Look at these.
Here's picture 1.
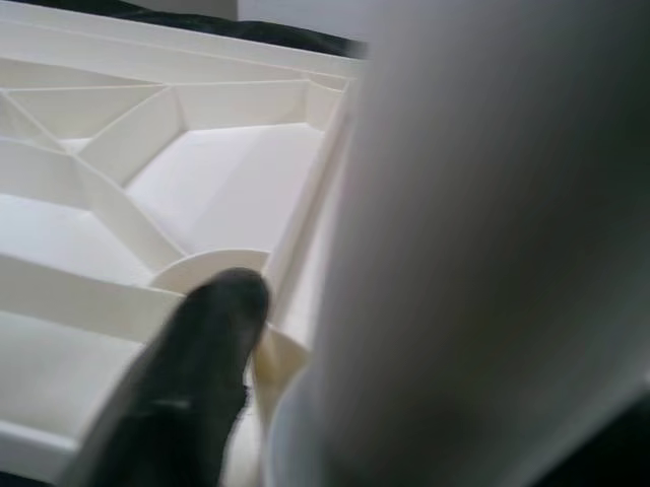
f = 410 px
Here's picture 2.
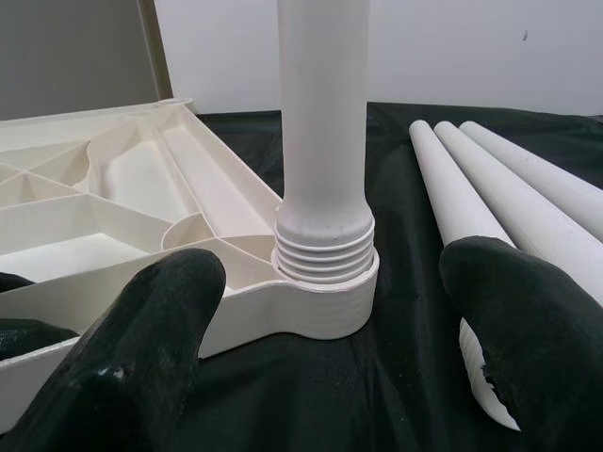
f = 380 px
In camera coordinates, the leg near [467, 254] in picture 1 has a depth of 5.3 centimetres.
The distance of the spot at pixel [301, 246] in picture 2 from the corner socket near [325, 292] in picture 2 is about 2.4 centimetres.
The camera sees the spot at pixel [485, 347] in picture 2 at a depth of 8.4 centimetres.
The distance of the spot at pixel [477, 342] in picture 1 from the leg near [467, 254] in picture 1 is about 1.7 centimetres.
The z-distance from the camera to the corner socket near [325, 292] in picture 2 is 16.9 centimetres.
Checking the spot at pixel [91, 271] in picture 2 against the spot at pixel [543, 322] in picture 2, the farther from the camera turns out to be the spot at pixel [91, 271] in picture 2.
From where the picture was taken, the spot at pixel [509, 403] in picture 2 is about 7.5 centimetres away.
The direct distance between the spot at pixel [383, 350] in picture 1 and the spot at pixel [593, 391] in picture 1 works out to 4.3 centimetres.
